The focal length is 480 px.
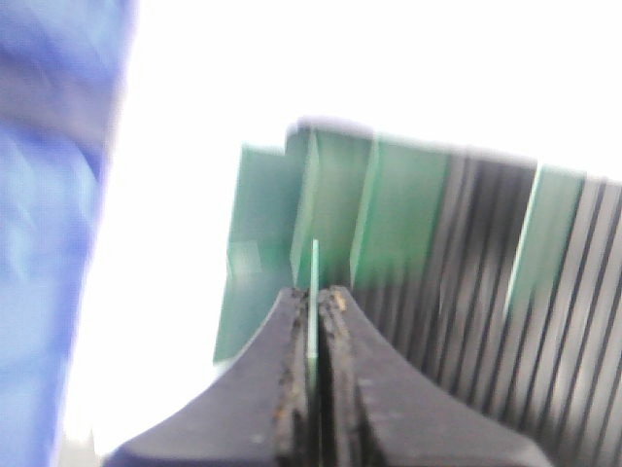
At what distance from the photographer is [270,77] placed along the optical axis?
1.147 feet

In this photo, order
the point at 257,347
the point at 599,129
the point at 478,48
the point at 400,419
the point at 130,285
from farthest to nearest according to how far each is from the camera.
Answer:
the point at 130,285, the point at 478,48, the point at 599,129, the point at 257,347, the point at 400,419

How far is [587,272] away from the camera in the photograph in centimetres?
24.8

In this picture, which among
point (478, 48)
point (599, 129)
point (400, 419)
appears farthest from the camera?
point (478, 48)

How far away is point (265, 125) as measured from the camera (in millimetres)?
349

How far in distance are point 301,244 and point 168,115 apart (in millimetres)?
200

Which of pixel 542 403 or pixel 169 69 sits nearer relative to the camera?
pixel 542 403

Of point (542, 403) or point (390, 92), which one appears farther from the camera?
point (390, 92)

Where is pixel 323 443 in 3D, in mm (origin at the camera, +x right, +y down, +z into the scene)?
(2, 42, 88)

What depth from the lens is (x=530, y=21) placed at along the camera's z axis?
296mm

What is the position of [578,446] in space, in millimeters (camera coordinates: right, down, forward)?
(141, 123, 252)

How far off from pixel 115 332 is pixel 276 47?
24.8cm

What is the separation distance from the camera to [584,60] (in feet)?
0.94

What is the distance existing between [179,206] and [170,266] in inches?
1.80

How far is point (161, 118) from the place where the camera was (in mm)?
374

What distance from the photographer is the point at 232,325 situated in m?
0.25

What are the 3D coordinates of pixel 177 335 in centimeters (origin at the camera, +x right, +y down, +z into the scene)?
(-10.1, 9.2, 35.8)

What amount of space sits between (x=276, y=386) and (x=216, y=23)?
34.5cm

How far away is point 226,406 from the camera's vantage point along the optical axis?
6.6 centimetres

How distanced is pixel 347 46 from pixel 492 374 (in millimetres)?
228

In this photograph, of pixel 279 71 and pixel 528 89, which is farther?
pixel 279 71

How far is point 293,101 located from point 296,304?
24.9 centimetres

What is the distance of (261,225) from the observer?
0.25m
